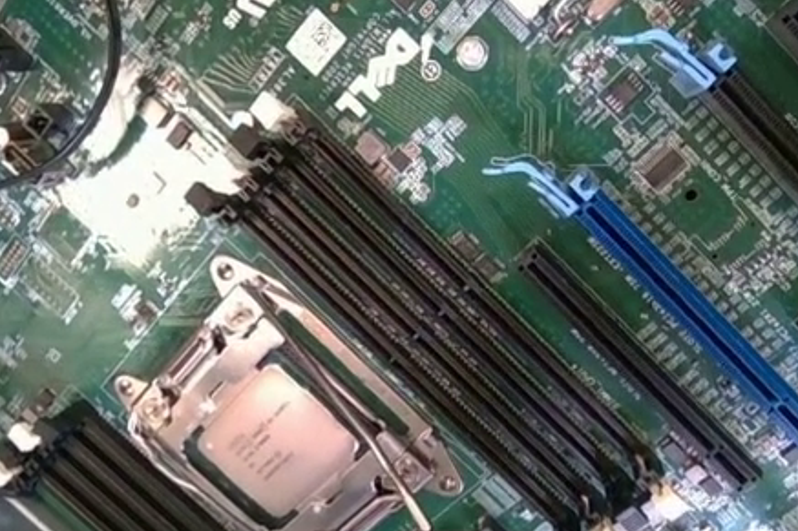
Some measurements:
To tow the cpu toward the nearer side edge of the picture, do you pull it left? Yes.
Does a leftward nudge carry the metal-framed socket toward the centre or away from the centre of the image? Away from the centre.
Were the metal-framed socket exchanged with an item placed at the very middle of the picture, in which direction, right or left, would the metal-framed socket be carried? Right.
